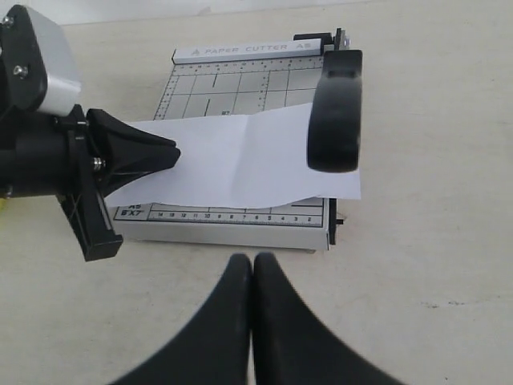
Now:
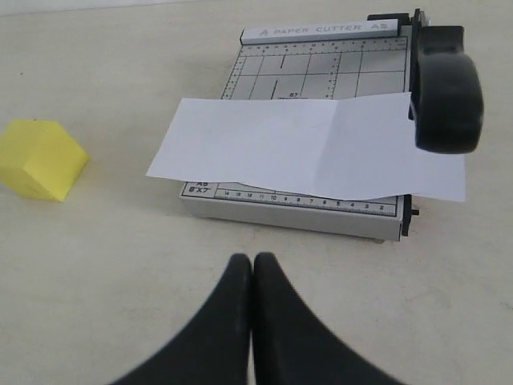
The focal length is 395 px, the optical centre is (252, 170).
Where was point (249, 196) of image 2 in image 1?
[183, 216]
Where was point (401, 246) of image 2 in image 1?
[330, 255]
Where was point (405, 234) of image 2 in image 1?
[333, 243]
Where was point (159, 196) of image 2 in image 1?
hidden
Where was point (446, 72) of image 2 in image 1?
[331, 97]
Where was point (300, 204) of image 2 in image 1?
[234, 221]
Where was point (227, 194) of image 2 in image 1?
[160, 215]
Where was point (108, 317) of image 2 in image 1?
[38, 353]
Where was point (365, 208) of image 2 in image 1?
[294, 220]
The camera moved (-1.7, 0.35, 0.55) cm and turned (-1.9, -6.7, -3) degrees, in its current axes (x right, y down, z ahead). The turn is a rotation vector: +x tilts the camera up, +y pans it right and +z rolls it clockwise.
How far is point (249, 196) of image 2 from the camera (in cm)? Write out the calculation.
Match in image 1: (183, 216)
Lens distortion: small
With the camera's turn undone = (183, 216) rotated by (1.9, 6.7, 3) degrees = (228, 200)
Disparity in x = 228 - 249 = -21 px
Pixels from centre = 228 - 252 = -24 px
Depth = (focal length * move right - pixels from centre * move ahead) / disparity = (395 * (-1.7) - (-24) * 0.55) / (-21) = (-671.5 - (-13.2)) / (-21) = -658.3 / (-21) = 31.3 cm
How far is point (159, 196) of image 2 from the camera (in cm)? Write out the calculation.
Match in image 1: hidden, so can't triangulate
Depth: about 38.9 cm
